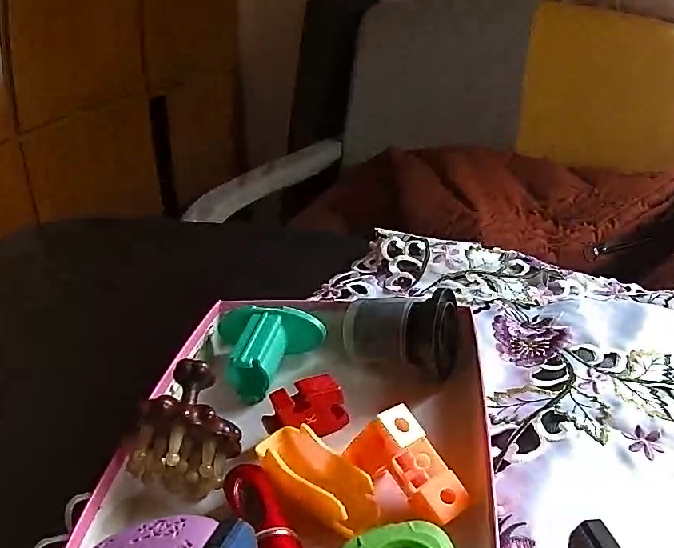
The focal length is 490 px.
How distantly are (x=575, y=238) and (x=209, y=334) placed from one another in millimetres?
492

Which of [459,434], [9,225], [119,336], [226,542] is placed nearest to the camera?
[226,542]

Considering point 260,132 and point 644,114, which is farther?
point 260,132

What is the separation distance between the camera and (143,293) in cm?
47.4

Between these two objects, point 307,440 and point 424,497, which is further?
point 307,440

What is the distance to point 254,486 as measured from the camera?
211mm

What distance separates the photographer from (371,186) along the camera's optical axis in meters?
0.868

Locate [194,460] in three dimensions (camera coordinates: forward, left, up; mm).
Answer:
(217, 71, -85)

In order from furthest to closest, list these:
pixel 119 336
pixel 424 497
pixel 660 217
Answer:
pixel 660 217 → pixel 119 336 → pixel 424 497

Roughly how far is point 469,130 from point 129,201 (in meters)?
0.821

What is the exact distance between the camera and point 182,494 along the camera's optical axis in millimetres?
236

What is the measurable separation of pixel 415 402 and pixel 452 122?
0.791 m

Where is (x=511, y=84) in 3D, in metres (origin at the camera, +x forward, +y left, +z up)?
(0.881, -0.321, 0.391)

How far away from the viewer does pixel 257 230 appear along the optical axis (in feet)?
1.936

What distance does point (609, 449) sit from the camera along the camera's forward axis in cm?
24.2

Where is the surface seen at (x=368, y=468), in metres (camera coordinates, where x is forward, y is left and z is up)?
(0.215, -0.014, -0.090)

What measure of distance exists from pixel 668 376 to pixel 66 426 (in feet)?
1.454

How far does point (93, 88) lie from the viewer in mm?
1001

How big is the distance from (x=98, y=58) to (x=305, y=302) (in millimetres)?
1005

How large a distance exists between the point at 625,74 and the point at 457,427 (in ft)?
2.766

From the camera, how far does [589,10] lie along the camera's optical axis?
0.801m

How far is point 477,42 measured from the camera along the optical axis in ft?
2.968

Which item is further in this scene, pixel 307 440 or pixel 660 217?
pixel 660 217
